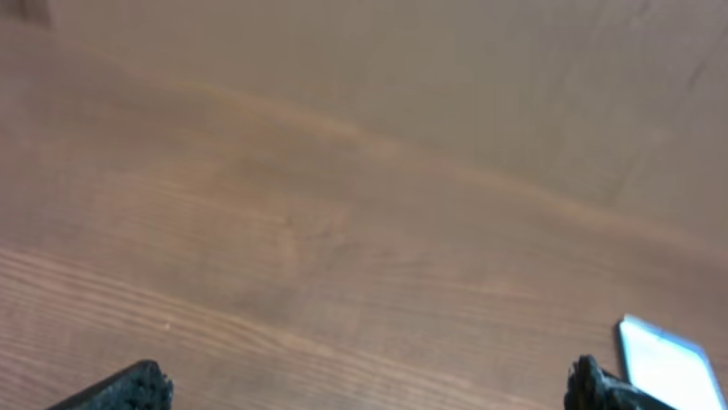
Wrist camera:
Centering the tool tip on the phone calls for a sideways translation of 23.4cm right.
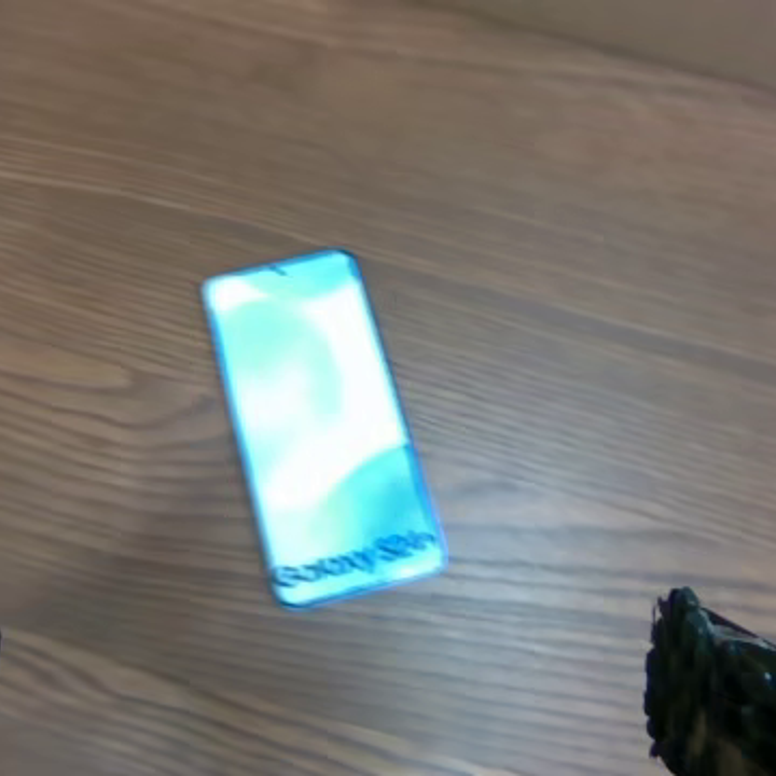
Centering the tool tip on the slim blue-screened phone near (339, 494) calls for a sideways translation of 0.5cm right.
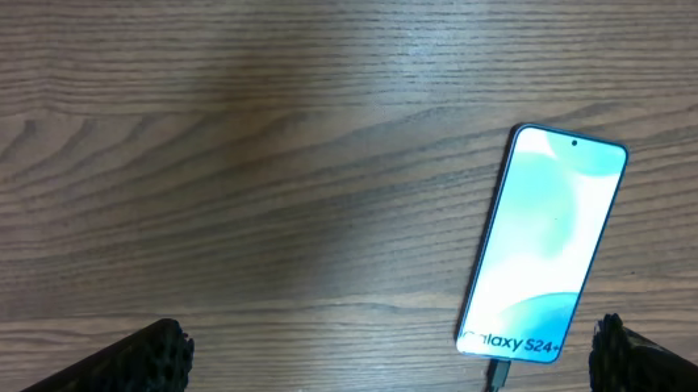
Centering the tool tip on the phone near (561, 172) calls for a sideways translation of 10.3cm right.
